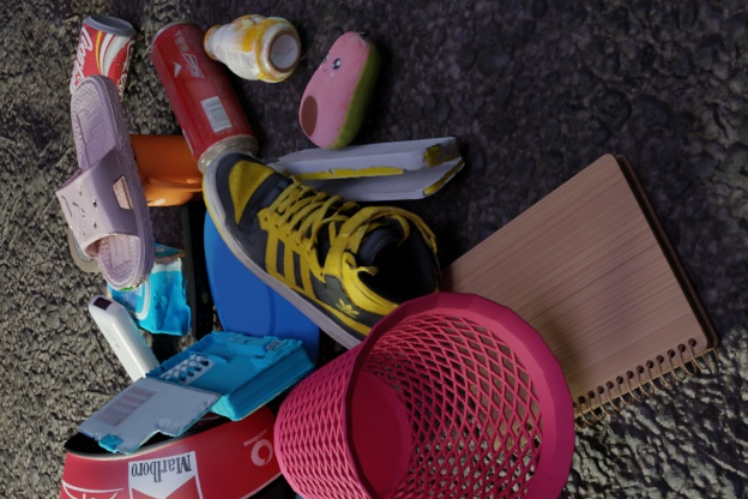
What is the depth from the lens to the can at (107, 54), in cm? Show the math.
Edges: (88, 16), (72, 92)
Physical size across the line of sight ≈ 9.3 cm
Apparent size = √((88 - 72)² + (92 - 16)²) = 78 px
Focal length ≈ 1100 px
Depth = focal length · physical size / apparent size = 1100 · 9.3 / 78 = 131.2 cm
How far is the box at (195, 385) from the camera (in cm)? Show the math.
Edges: (109, 452), (289, 338)
Physical size across the line of sight ≈ 20.1 cm
Apparent size = √((289 - 109)² + (452 - 338)²) = 213 px
Depth = focal length · physical size / apparent size = 1100 · 20.1 / 213 = 103.8 cm
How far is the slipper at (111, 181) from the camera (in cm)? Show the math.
Edges: (78, 83), (130, 288)
Physical size across the line of sight ≈ 22.1 cm
Apparent size = √((130 - 78)² + (288 - 83)²) = 211 px
Depth = focal length · physical size / apparent size = 1100 · 22.1 / 211 = 115.2 cm
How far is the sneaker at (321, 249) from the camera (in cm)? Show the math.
Edges: (220, 151), (406, 302)
Physical size across the line of sight ≈ 20.4 cm
Apparent size = √((406 - 220)² + (302 - 151)²) = 240 px
Depth = focal length · physical size / apparent size = 1100 · 20.4 / 240 = 93.5 cm
